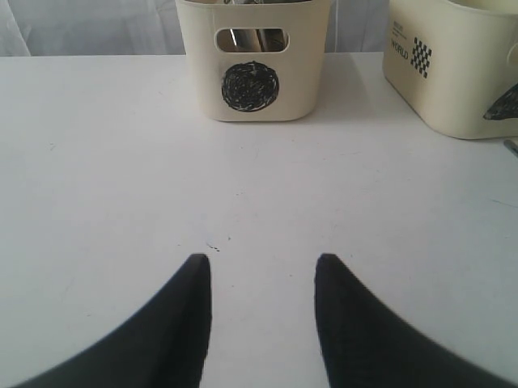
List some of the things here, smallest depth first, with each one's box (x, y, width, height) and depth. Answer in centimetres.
1. beige plastic bin: [384, 0, 134, 139], 40.9 cm
2. beige plastic bin: [176, 0, 155, 121], 46.0 cm

